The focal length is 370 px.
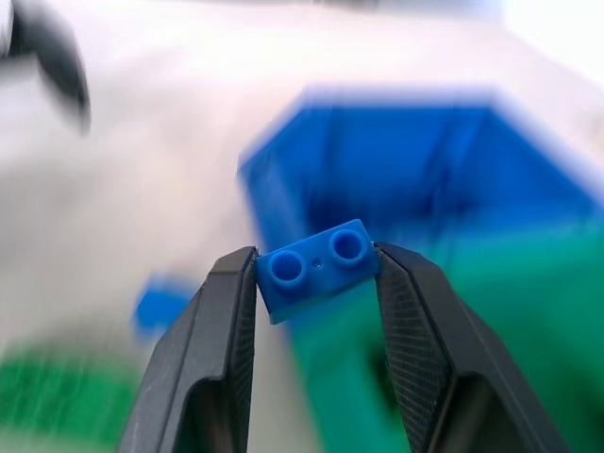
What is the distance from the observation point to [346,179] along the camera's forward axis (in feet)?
0.789

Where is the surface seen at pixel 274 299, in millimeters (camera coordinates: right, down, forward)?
(-6, 18, 92)

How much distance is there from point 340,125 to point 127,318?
0.154 meters

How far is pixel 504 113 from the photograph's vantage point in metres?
0.235

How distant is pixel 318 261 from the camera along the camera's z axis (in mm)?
95

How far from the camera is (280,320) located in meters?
0.099

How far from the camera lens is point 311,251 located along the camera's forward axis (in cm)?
9.6

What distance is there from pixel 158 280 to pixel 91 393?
6.5cm

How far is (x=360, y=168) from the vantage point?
0.238 metres

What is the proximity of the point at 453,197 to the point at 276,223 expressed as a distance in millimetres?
143

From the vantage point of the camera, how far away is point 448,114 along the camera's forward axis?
23.4 cm

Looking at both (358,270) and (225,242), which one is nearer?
(358,270)

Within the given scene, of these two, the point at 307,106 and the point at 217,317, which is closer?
the point at 217,317

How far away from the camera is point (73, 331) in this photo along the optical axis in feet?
0.595

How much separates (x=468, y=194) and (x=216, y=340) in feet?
0.795

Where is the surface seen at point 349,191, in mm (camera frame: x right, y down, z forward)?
(35, -23, 248)

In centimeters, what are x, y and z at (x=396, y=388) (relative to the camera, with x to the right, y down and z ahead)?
(2.2, 3.5, 8.0)

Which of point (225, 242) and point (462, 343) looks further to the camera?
point (225, 242)

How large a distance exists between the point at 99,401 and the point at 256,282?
116 millimetres

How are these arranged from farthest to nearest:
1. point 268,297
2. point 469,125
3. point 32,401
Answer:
point 469,125
point 32,401
point 268,297

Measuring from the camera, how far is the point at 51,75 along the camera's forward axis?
0.188m

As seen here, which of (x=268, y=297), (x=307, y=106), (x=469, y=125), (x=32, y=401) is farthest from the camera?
(x=469, y=125)
